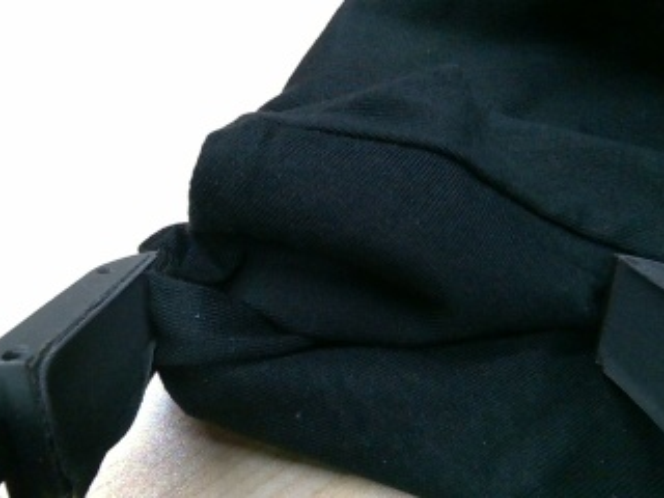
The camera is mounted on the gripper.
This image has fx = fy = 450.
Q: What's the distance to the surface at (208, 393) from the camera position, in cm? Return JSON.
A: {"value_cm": 9.2}
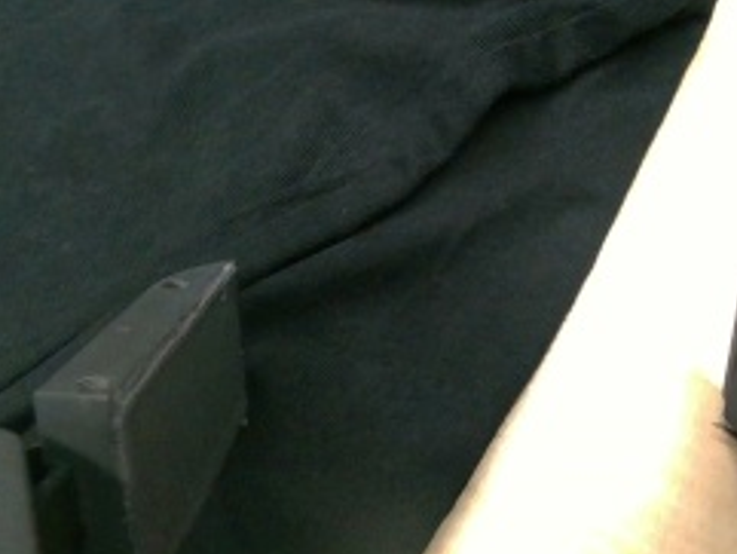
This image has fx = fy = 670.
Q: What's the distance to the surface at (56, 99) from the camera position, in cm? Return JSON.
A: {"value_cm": 11.8}
